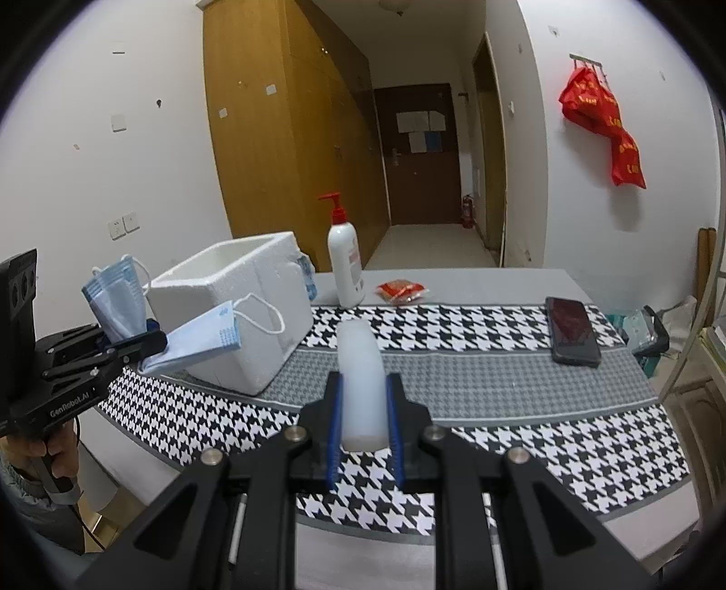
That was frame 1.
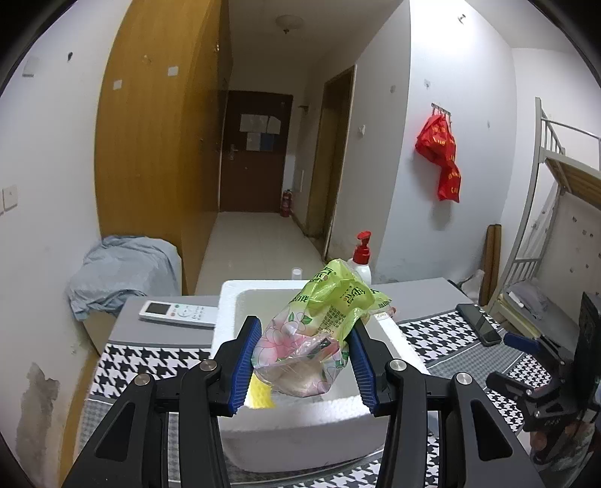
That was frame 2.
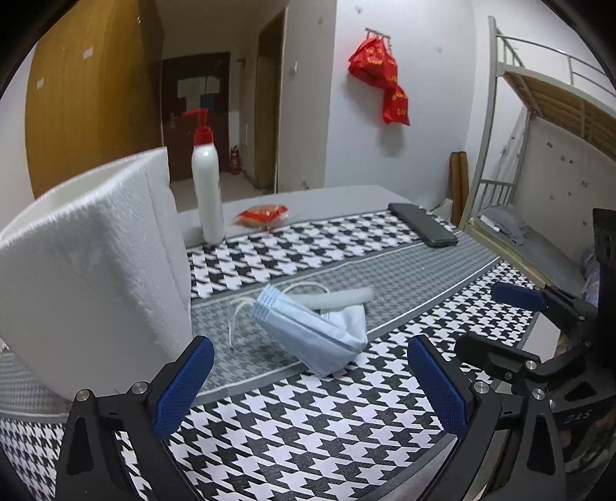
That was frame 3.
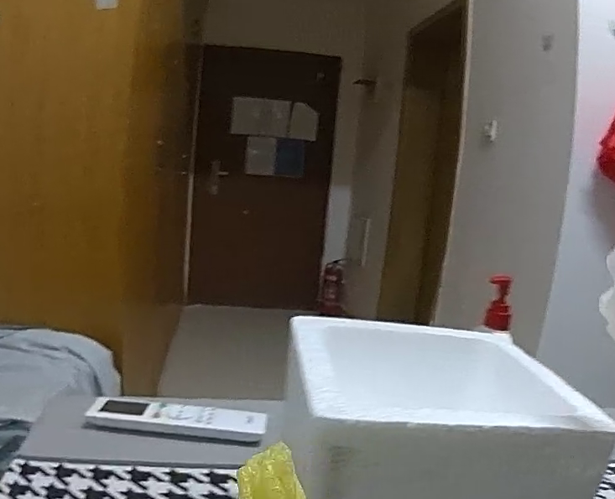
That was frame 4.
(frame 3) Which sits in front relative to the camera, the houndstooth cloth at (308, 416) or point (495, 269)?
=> houndstooth cloth at (308, 416)
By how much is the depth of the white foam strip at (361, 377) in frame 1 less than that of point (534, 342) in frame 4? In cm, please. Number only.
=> 141.4
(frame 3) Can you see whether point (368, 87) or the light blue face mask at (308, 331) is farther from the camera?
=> point (368, 87)
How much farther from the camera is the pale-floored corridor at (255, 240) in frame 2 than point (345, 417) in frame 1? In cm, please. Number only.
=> 265.7
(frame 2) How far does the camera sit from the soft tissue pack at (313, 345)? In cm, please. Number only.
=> 9.2
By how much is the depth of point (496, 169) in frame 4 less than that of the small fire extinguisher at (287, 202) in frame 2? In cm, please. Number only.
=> 179.7
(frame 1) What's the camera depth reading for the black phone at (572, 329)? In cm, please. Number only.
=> 32.6
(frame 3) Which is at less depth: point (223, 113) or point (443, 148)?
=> point (443, 148)
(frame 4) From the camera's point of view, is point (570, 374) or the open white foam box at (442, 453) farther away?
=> point (570, 374)
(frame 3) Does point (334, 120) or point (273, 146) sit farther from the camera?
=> point (273, 146)
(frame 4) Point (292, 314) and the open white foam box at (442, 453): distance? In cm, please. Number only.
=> 379.2
